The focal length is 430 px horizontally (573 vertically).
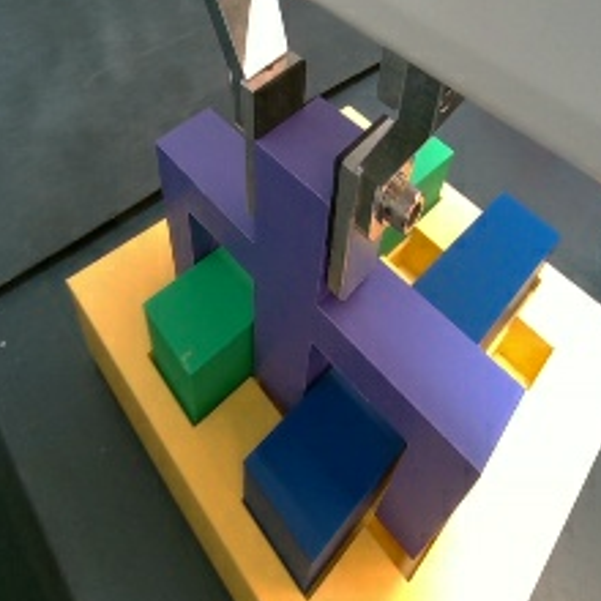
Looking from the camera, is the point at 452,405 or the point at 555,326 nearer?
the point at 452,405

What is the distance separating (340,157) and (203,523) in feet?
0.434

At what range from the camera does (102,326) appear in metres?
0.210

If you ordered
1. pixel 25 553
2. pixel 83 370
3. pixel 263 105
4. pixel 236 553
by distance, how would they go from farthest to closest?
pixel 83 370, pixel 25 553, pixel 236 553, pixel 263 105

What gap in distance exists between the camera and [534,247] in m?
0.233

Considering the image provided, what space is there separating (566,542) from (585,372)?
0.071 meters

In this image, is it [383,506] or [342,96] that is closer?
[383,506]

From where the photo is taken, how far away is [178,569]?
0.205 meters

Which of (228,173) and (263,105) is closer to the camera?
(263,105)

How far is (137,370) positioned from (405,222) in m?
0.143

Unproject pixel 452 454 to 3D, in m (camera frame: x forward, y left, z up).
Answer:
(0.126, -0.044, -0.034)

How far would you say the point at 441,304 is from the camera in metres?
0.204

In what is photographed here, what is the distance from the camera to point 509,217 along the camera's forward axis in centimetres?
24.4

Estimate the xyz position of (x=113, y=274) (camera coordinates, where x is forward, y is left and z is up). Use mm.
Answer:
(228, 102, 11)

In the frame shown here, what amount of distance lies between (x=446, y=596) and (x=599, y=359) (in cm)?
14.1

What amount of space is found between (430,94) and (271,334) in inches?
4.04

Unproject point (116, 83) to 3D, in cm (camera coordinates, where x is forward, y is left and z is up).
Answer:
(31.7, 13.9, 12.3)

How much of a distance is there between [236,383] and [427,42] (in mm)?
152

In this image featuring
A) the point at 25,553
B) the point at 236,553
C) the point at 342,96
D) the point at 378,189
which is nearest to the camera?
the point at 378,189

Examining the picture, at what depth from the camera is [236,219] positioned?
16.2cm

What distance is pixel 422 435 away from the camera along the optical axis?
0.133 meters

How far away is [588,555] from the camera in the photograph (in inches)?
9.19

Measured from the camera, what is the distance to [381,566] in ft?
0.548
